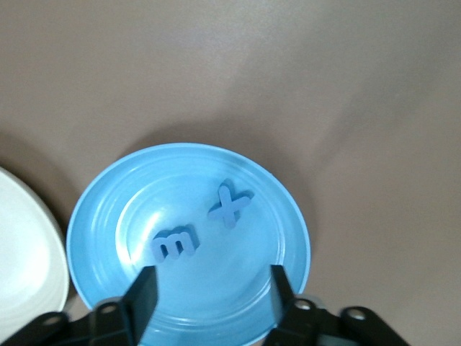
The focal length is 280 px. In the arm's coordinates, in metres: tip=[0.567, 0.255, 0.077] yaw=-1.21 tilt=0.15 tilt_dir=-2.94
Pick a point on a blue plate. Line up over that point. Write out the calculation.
Blue plate: at (194, 210)
Going straight down, the gripper lands at: (220, 220)
Gap right in the picture ≈ -0.022 m
Gap up in the picture ≈ 0.008 m
Picture right, in the arm's axes = (cos(yaw), sin(yaw)) = (cos(-1.21), sin(-1.21)) = (0.353, -0.936)
Picture up, in the arm's axes = (-sin(yaw), cos(yaw)) = (0.936, 0.353)
Move = gap right · picture right + gap up · picture up = -0.022 · (0.353, -0.936) + 0.008 · (0.936, 0.353) = (0.000, 0.023) m
Target = tip + move = (0.567, 0.255) + (0.000, 0.023) = (0.567, 0.278) m
Length of the move = √(0.000² + 0.023²) = 0.023 m
Already lined up (within 0.02 m)? 0.023 ≥ 0.02, so no
